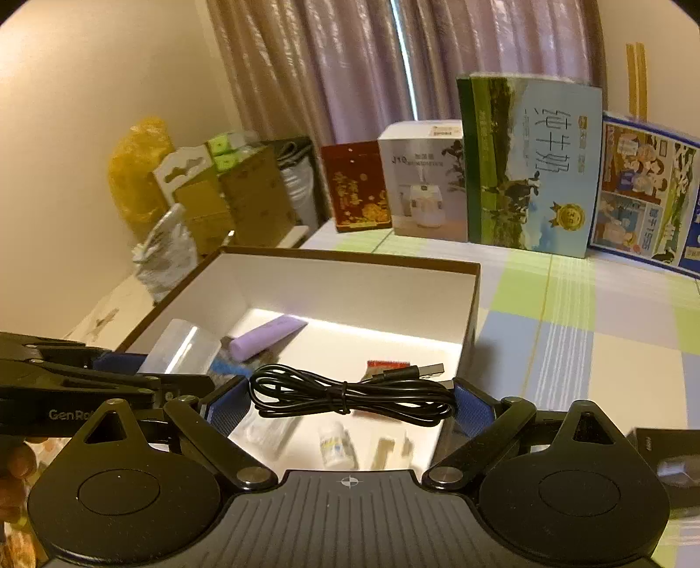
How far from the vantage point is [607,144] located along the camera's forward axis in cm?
31.5

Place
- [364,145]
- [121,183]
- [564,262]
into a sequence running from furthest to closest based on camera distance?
[121,183] > [364,145] > [564,262]

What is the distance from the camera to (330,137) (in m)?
1.435

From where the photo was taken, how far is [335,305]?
1.325 ft

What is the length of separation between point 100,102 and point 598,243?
184.6 cm

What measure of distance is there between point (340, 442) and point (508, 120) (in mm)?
430

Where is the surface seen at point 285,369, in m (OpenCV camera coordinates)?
(-0.026, 0.028, 0.133)

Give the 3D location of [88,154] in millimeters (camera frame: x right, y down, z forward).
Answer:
(-1188, -677, 1025)

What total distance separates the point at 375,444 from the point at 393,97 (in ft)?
4.522

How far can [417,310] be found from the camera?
35.1cm

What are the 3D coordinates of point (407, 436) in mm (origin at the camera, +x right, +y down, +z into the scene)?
(56, 129, 295)

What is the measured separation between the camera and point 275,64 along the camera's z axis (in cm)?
132.2

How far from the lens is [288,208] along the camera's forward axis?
1413mm

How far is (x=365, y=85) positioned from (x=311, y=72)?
0.843ft

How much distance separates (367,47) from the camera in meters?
1.074

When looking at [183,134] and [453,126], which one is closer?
[453,126]

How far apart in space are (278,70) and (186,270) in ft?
3.705

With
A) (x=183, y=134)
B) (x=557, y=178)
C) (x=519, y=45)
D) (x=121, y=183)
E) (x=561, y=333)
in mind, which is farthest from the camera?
(x=183, y=134)

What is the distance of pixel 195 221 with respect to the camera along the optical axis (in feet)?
3.571

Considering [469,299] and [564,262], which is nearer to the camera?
[469,299]

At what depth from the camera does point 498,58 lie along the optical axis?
87.7cm

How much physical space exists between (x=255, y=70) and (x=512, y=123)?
5.327 ft

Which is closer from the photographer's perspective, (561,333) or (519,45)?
(561,333)
